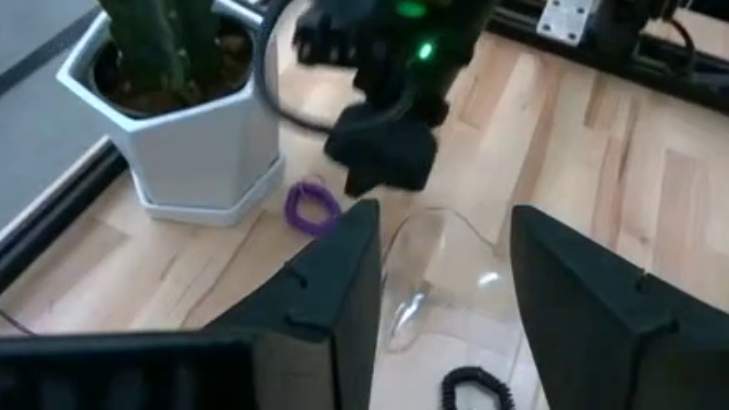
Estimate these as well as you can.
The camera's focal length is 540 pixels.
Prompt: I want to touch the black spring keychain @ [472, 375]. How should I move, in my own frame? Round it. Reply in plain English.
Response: Estimate: 0.04m right, 0.24m down and 0.20m forward.

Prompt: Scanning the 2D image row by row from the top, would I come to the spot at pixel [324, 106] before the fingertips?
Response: Yes.

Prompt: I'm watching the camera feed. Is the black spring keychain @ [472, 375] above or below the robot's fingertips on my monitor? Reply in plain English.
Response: The black spring keychain @ [472, 375] appears below the robot's fingertips in the photo.

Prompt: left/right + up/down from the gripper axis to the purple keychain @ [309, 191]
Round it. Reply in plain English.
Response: It's 0.09m left and 0.15m down in the gripper's frame.

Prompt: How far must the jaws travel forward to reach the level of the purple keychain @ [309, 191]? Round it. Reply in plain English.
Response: 0.32m ahead.

